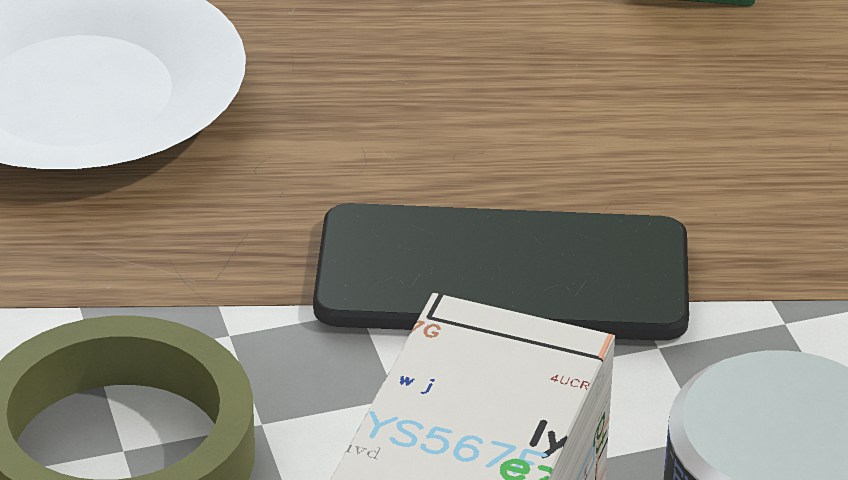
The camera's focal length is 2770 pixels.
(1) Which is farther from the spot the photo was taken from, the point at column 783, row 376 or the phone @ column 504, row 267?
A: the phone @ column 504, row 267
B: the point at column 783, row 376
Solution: A
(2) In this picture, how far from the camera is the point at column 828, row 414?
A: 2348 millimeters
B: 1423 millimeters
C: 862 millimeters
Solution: C
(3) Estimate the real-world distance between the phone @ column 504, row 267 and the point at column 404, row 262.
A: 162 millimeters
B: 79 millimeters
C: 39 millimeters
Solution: C
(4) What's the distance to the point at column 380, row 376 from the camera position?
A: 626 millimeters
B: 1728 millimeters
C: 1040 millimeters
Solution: C
